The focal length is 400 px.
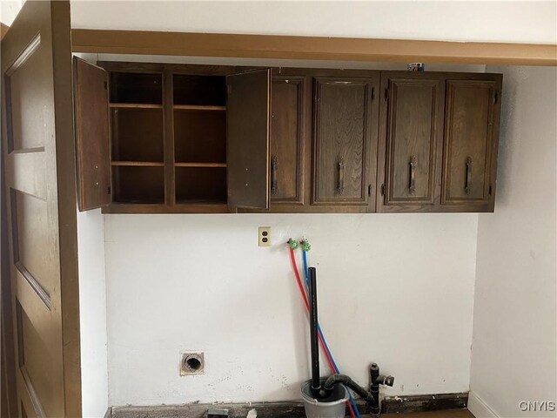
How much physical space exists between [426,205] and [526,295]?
2.09 ft

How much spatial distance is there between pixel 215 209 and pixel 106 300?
2.81ft

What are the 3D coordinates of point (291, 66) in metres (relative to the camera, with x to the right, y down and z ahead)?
(0.07, -0.75, 2.13)

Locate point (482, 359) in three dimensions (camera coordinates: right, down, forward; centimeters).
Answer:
(118, 87, 233)

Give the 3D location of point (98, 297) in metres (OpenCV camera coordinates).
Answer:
(-0.94, 0.46, 2.12)

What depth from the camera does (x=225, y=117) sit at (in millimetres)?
2061

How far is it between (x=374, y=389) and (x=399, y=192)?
1166mm

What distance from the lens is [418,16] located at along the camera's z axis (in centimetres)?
142

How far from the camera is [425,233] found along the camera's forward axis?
2344 mm

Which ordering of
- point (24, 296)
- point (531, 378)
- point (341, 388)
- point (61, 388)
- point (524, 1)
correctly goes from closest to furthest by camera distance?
point (61, 388), point (24, 296), point (524, 1), point (531, 378), point (341, 388)

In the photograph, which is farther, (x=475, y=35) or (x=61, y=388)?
(x=475, y=35)

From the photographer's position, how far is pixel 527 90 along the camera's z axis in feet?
6.48

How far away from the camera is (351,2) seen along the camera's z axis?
1.40 metres

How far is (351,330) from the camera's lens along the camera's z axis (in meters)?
2.37

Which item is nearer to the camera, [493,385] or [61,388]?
[61,388]

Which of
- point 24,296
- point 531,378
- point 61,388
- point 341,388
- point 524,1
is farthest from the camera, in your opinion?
point 341,388

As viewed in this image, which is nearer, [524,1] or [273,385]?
[524,1]

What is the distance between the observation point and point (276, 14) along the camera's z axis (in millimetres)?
1388

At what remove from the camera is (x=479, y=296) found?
235 centimetres

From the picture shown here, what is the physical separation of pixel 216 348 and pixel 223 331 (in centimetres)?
11

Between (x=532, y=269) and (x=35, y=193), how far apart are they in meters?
2.06

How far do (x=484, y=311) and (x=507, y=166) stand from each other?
2.73 ft

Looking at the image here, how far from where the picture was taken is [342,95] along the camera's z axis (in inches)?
76.7
